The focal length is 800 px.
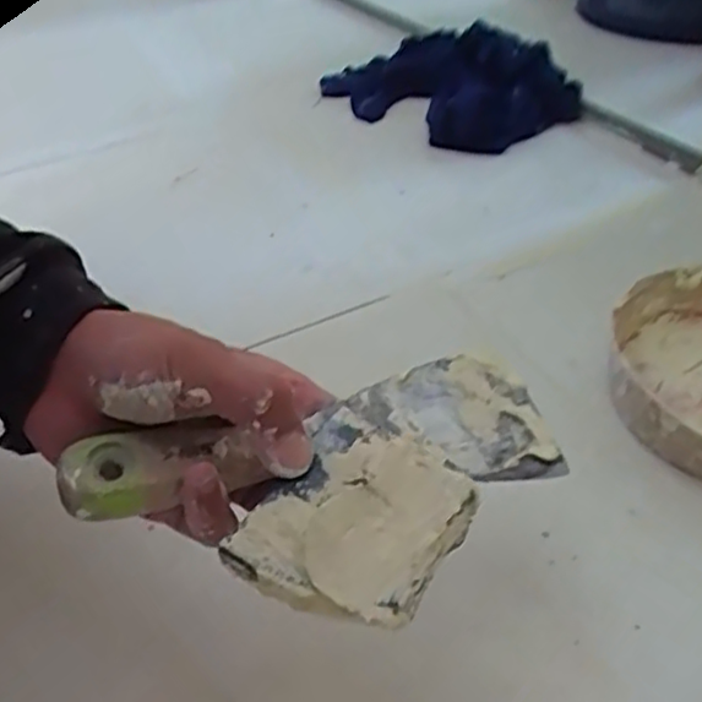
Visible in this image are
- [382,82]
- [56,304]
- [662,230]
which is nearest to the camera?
[56,304]

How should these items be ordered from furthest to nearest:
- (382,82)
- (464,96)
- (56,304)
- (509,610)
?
(382,82)
(464,96)
(509,610)
(56,304)

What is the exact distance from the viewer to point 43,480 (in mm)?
496

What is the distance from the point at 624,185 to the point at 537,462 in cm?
52.3

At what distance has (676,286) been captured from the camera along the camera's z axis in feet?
1.870

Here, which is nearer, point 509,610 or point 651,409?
point 509,610

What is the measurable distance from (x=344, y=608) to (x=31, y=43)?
1274 mm

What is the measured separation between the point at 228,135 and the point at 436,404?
0.685 metres

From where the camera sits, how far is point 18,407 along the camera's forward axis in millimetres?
306

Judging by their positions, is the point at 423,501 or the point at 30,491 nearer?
the point at 423,501

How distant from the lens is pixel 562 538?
45.0 cm

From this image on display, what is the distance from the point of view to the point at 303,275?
0.668 meters

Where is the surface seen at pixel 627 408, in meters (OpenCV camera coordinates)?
(0.171, 0.036, 0.497)

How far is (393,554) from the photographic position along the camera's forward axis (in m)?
0.243

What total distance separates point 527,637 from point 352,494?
0.194 m

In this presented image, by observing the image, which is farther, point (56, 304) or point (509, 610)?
point (509, 610)

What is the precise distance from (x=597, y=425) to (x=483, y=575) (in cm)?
15.4

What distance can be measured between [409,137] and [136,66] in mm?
516

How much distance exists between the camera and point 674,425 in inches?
17.67

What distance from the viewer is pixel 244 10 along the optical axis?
1.177m

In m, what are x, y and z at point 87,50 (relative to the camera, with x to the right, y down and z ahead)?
(-0.402, -0.458, 1.219)

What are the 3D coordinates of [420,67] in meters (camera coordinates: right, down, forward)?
(0.082, -0.333, 0.946)

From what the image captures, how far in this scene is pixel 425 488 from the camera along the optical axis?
258mm
